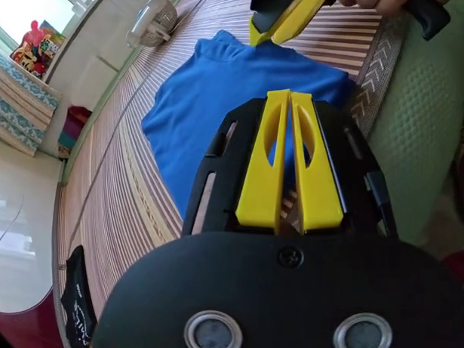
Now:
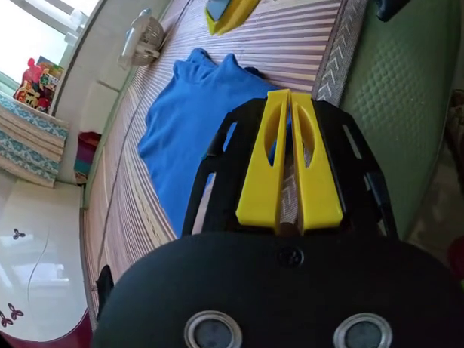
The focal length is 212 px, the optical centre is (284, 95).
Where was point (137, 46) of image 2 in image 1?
[149, 25]
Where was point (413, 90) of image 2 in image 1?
[446, 89]
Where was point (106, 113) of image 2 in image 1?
[101, 91]
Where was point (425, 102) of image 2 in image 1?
[454, 101]
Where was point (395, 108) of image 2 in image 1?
[432, 101]
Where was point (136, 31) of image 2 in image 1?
[151, 10]
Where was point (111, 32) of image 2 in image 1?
[120, 10]
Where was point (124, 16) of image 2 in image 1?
out of view
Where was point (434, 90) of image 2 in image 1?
[461, 93]
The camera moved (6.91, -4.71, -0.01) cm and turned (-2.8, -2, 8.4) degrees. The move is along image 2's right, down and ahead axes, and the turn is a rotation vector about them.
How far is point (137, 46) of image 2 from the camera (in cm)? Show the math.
Match in image 1: (149, 25)
Lens distortion: too large to triangulate
Estimated depth: about 108.2 cm
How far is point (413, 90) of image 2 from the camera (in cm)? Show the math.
Match in image 1: (446, 89)
Lens distortion: too large to triangulate
Estimated depth: about 23.4 cm
